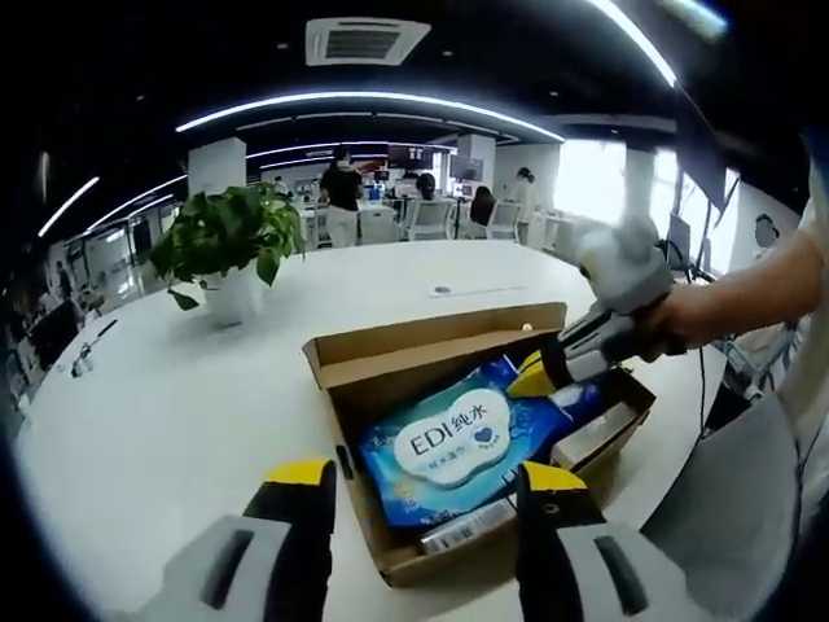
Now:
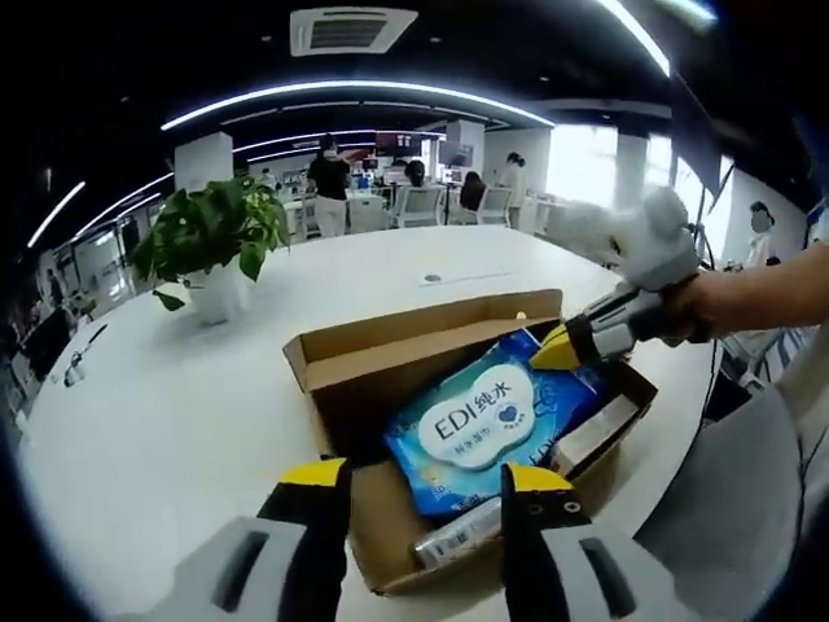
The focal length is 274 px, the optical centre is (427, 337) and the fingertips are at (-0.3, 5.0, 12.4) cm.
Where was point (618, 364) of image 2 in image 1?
[617, 374]
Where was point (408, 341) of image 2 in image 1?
[420, 348]
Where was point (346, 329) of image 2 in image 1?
[360, 335]
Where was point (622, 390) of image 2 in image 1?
[621, 398]
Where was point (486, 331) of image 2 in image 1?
[495, 340]
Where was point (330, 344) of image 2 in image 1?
[344, 348]
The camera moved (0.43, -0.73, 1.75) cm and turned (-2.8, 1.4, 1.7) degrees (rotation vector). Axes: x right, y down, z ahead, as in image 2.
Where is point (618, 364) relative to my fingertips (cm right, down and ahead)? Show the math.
In image 1: (617, 374)
Lens distortion: too large to triangulate
Estimated depth ≈ 24.0 cm
Right of the camera ≈ 20.5 cm
Down from the camera ≈ 2.9 cm
Offset = (right, down, depth) - fingertips = (20.5, 2.9, 24.0) - (-0.3, 5.0, 12.4) = (20.8, -2.1, 11.6) cm
Between the fingers? no
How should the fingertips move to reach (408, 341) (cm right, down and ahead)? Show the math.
In image 1: (420, 348)
Lens distortion: small
Without the rotation = (420, 348) rotated by (2.8, -1.4, -1.7) degrees = (413, 335)
Parallax in y = 335 - 341 = -6 px, too small to triangulate
Estimated depth ≈ 35.8 cm
Right of the camera = (x - centre x) * depth / focal length = (408 - 427) * 35.8 / 274 = -2.5 cm
Down from the camera = (y - centre y) * depth / focal length = (341 - 337) * 35.8 / 274 = 0.5 cm
Offset = (right, down, depth) - fingertips = (-2.5, 0.5, 35.8) - (-0.3, 5.0, 12.4) = (-2.2, -4.5, 23.4) cm
Between the fingers? no
